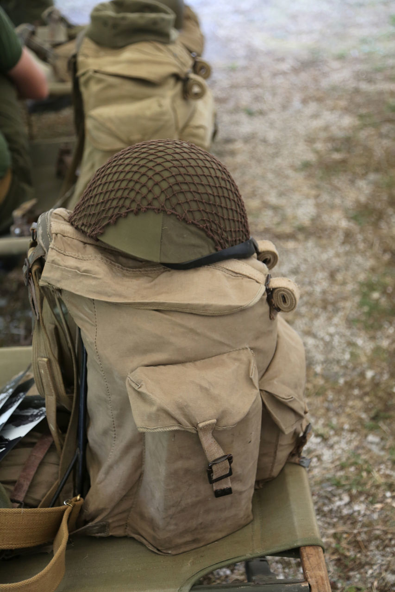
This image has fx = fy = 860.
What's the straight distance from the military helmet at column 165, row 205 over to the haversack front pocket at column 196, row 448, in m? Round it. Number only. 0.4
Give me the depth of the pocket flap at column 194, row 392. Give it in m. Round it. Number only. 1.2
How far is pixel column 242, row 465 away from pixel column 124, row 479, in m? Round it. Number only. 0.2
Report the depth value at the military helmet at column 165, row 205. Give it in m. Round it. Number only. 1.2
